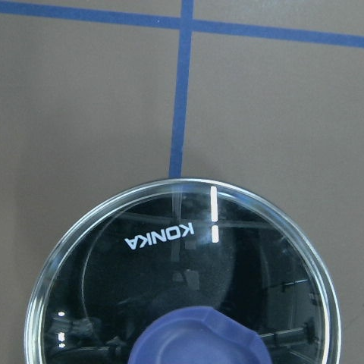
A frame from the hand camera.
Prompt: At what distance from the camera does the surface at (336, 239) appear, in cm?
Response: roughly 30.1 cm

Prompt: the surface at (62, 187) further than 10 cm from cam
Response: yes

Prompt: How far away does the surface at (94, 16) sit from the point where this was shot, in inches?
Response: roughly 11.1 in

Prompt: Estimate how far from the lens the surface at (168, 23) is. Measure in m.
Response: roughly 0.288 m

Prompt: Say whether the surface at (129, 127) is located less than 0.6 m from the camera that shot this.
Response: yes

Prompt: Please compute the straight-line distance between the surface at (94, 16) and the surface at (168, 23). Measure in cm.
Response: roughly 6.0 cm

